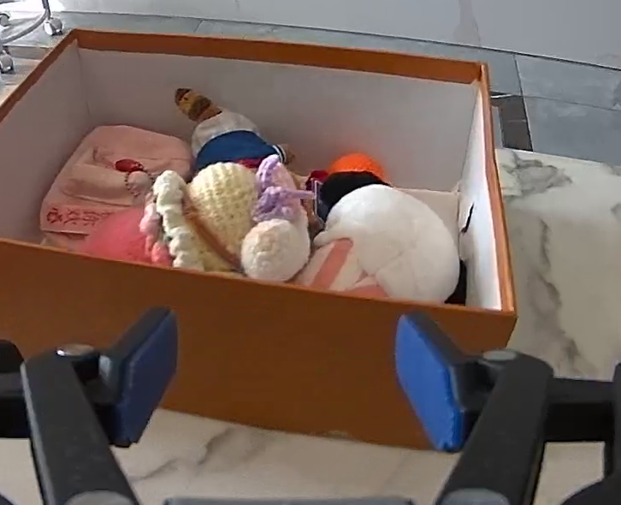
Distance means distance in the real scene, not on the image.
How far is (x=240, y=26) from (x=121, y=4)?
0.334 metres

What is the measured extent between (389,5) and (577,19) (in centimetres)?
45.9

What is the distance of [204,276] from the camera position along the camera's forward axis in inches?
10.19

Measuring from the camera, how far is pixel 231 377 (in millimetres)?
308

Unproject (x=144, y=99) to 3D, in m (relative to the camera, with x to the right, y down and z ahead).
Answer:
(-0.121, -0.110, 0.447)

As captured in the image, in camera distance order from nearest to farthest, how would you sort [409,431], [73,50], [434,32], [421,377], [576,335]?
[421,377], [409,431], [576,335], [73,50], [434,32]

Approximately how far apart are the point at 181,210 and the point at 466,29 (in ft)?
4.323

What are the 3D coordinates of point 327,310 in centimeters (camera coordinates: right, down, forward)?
(0.7, 2.3, 26.0)

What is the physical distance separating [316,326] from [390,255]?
0.082 metres

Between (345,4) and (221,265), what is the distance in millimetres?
1290

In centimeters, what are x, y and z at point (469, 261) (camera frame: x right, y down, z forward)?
(9.3, 0.6, 36.9)

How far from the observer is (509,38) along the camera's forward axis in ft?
4.685

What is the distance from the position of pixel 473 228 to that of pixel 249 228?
14.1 cm

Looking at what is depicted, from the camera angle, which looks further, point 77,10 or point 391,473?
point 77,10

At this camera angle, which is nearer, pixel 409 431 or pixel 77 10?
pixel 409 431

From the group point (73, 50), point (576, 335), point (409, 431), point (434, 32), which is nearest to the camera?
point (409, 431)

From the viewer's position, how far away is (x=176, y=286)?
26.6 centimetres

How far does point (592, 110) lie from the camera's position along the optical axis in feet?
4.238

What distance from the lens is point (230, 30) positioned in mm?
1501

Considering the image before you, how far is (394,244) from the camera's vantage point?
33.8 cm

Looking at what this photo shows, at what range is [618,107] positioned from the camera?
130.8 centimetres

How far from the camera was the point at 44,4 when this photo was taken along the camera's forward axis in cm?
143.3

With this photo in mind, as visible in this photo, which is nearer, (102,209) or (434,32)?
(102,209)
